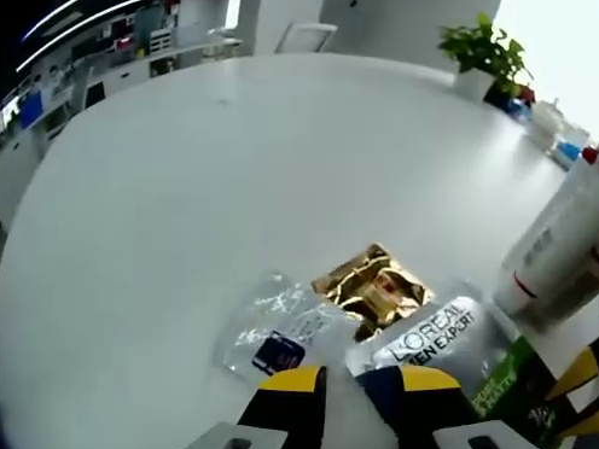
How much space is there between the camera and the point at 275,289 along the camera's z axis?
15.0cm

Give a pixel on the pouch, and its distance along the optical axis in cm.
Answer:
[459, 354], 11.2 cm

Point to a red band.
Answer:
[523,286]

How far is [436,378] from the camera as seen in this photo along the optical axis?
0.236 ft

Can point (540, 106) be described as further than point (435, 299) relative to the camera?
Yes

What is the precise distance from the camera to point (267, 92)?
0.423 metres

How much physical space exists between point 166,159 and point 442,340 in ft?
1.008

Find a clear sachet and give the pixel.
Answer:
(278, 334)

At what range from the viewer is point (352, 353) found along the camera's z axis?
121 mm

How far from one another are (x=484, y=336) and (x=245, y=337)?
0.484 feet

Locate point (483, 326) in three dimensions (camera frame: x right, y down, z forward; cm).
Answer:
(11.8, 6.5, 12.4)

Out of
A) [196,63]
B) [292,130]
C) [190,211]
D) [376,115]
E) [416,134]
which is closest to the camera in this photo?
[190,211]

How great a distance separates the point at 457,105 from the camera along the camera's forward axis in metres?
0.547

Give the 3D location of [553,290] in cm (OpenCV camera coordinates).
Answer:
(15.8, 3.7, 9.7)

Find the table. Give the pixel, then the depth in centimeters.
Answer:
[181, 190], 21.7 centimeters

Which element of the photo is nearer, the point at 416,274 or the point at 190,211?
the point at 416,274

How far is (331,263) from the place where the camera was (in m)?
0.164

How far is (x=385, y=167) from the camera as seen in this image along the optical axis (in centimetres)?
25.2

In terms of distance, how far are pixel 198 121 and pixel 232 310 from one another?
29.7cm

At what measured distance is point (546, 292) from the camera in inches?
3.97

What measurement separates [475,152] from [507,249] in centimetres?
21.5

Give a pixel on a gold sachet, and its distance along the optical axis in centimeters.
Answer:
[372,286], 15.1 centimeters
